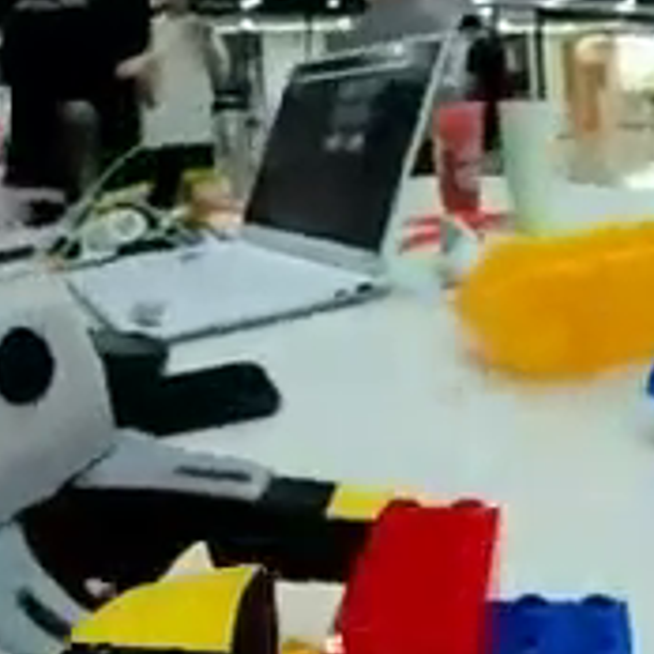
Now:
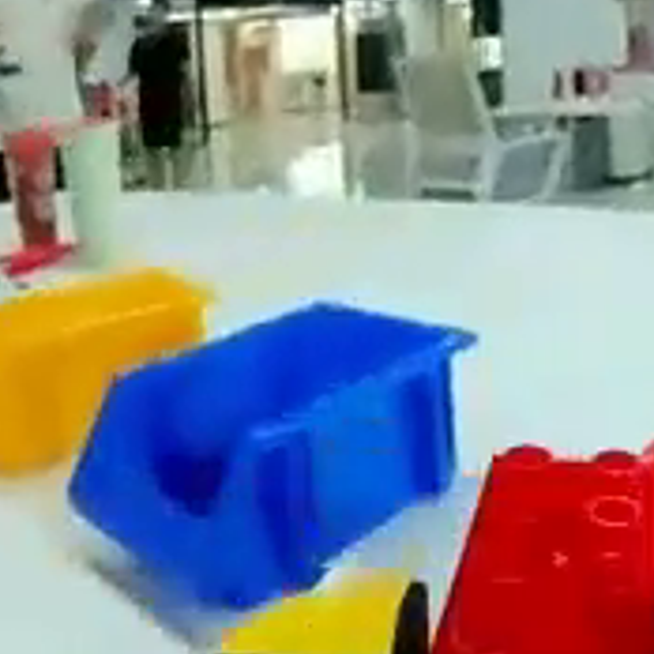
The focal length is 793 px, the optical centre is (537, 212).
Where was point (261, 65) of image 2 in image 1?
[599, 81]
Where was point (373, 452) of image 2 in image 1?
out of view
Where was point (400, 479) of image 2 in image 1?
out of view
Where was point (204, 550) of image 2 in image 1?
out of view
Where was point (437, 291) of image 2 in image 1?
out of view
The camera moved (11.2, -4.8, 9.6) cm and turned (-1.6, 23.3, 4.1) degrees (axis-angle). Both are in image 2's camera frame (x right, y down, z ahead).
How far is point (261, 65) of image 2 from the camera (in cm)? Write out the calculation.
Match in image 1: (599, 81)
Lens distortion: too large to triangulate
Depth by eye ≈ 468.6 cm
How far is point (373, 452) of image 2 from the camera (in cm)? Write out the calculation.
Match in image 1: out of view, so can't triangulate
Depth by eye ≈ 33.1 cm
